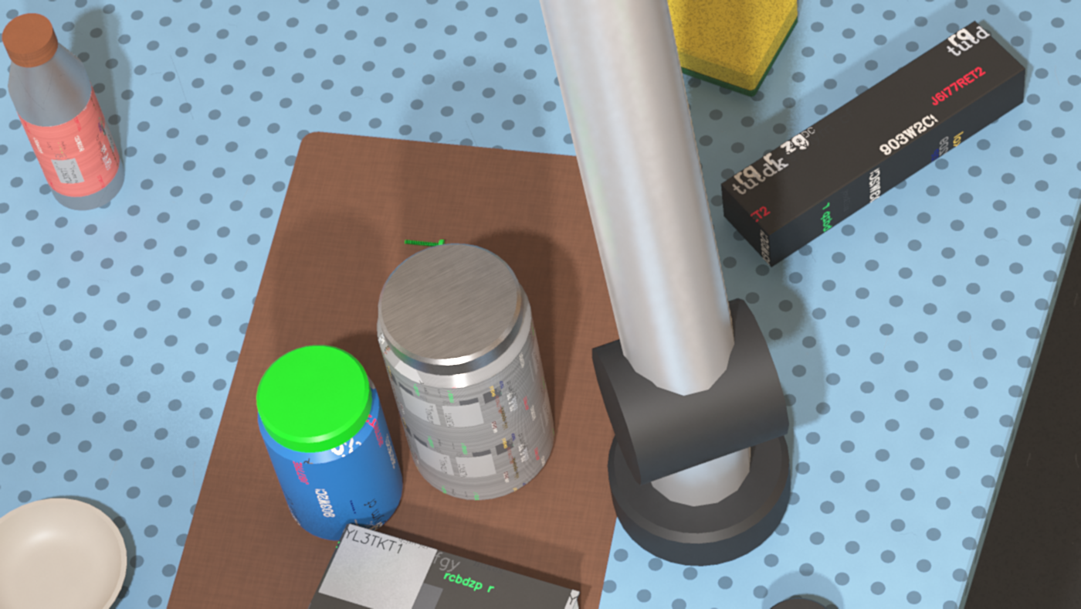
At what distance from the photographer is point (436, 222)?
170.9 centimetres

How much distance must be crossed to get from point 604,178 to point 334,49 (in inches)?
18.07

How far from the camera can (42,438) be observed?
5.431ft

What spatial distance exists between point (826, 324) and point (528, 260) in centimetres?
18.4

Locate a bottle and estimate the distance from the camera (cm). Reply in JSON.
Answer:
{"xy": [61, 115], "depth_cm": 166.4}

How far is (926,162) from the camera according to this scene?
5.544 ft

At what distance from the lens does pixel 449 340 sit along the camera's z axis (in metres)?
1.484

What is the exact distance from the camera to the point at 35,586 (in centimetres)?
159.7

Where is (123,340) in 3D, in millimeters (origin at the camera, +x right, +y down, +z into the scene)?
(-250, 22, 1687)

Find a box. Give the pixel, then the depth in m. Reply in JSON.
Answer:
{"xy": [872, 143], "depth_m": 1.663}

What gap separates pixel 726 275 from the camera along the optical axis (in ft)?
5.468

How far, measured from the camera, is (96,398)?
1667mm

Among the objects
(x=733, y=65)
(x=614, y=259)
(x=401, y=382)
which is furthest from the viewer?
(x=733, y=65)

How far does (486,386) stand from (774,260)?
9.58 inches

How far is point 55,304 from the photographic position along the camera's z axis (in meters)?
1.706

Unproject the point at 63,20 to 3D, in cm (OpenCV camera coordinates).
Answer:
(-30.9, -18.4, 182.8)

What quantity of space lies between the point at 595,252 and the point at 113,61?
13.85 inches

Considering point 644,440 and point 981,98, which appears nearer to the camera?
point 644,440

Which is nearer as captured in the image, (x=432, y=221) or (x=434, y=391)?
(x=434, y=391)
